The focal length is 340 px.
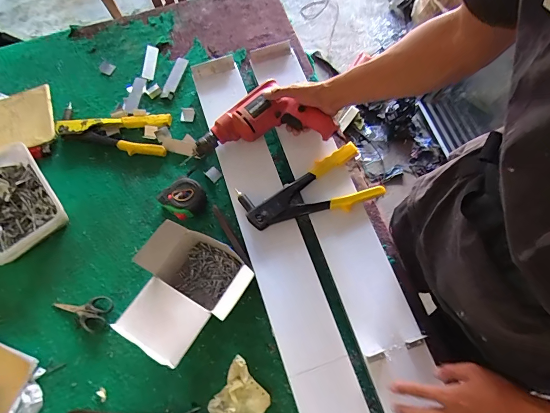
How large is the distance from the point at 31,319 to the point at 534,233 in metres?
0.773

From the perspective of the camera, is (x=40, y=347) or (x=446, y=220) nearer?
(x=446, y=220)

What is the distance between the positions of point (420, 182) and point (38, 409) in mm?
736

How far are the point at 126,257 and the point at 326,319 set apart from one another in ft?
1.305

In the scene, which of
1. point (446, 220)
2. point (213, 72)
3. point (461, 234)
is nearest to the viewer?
point (461, 234)

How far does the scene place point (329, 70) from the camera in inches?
64.34

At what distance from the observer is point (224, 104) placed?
0.766 metres

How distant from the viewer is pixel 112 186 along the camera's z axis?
72.7 centimetres

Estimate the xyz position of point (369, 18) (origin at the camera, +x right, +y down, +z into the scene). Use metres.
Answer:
(0.499, -0.995, 1.813)

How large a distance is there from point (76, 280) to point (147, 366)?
0.218 m

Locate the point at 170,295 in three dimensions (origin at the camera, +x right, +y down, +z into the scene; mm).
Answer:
(-168, 142, 549)

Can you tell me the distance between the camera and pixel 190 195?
670 millimetres

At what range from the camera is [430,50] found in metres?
0.450

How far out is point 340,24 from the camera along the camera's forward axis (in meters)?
1.813

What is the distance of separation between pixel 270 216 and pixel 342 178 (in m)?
0.197

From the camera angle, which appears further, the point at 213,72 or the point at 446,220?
the point at 213,72

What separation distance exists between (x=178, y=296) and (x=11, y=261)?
35.7 cm

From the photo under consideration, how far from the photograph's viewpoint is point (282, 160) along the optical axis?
72.9 cm

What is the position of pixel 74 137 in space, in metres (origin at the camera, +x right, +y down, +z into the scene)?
(-0.440, -0.151, 0.752)

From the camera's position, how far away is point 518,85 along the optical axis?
0.963 feet

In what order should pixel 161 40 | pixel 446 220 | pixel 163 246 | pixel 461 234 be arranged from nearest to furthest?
1. pixel 461 234
2. pixel 446 220
3. pixel 163 246
4. pixel 161 40

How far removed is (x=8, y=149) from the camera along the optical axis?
724mm

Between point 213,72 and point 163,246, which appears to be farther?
point 213,72
